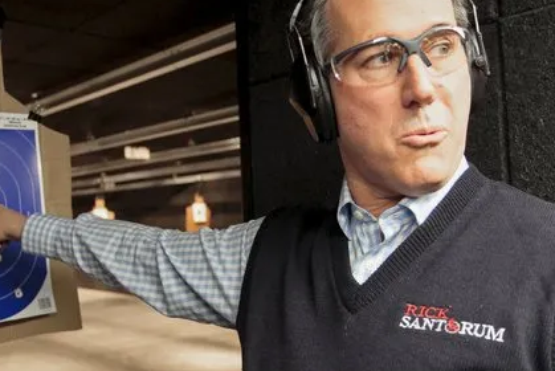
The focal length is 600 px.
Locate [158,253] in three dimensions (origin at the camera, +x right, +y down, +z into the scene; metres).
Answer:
(-0.19, 0.11, 0.96)

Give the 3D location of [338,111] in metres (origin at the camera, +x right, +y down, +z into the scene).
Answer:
(0.08, -0.09, 0.77)

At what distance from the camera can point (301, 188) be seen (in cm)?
132

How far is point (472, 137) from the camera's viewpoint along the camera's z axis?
1050 mm

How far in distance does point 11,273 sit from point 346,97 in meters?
0.89

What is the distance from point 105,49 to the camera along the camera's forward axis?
10.8 feet

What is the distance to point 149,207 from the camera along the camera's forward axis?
12692 mm

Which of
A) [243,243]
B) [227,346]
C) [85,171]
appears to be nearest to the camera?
[243,243]

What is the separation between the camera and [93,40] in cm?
313

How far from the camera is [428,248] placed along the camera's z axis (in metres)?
0.70

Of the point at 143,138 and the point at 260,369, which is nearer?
the point at 260,369

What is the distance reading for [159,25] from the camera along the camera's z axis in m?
2.96

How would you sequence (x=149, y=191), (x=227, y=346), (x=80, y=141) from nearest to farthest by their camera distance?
(x=227, y=346), (x=80, y=141), (x=149, y=191)

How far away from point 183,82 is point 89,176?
685cm

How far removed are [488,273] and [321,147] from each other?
25.8 inches

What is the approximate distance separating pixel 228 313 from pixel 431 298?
1.23 ft

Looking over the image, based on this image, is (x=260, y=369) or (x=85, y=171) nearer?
(x=260, y=369)

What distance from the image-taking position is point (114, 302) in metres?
7.95

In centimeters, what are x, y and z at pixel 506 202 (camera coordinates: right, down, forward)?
(26, 2, 71)

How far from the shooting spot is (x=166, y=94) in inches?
179

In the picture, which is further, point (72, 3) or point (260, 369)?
point (72, 3)

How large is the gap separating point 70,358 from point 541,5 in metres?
4.51

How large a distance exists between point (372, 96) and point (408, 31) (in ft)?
0.28
